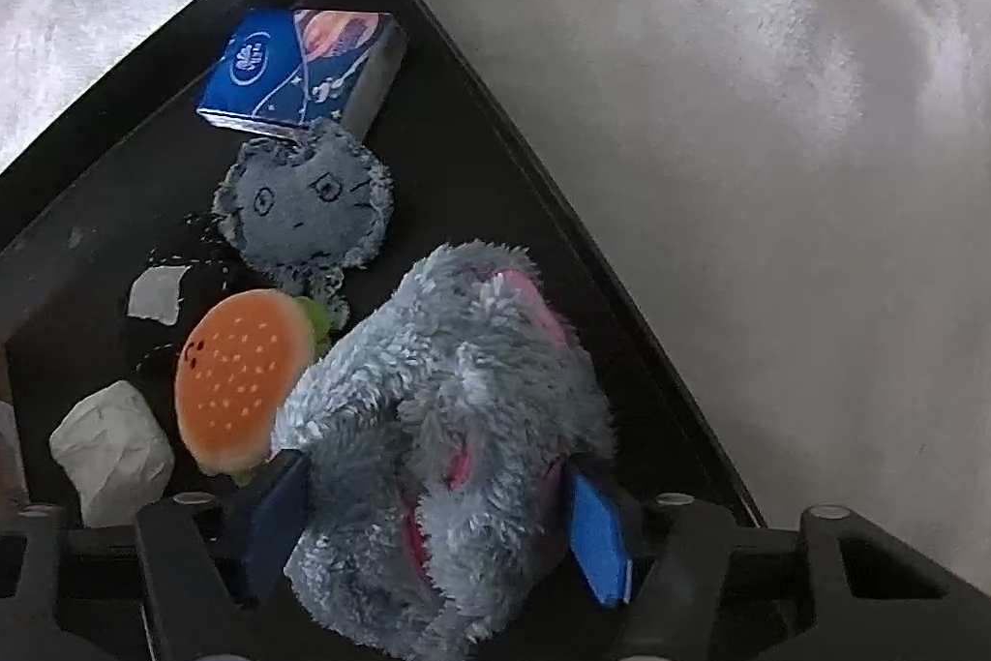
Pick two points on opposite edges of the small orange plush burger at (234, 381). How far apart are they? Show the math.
True size ≈ 5.4 cm
Edges: (195, 460), (281, 291)
Size in pixels = √((281 − 195)² + (460 − 291)²) = 190 px
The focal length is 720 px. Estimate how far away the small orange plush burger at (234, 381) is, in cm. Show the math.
Depth = focal length × true size / size in pixels = 720 × 5.4 / 190 = 20.5 cm
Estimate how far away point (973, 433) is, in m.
0.13
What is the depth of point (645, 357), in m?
0.17
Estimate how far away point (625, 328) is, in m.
0.17
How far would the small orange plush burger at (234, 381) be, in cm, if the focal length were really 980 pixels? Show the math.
Depth = focal length × true size / size in pixels = 980 × 5.4 / 190 = 27.9 cm
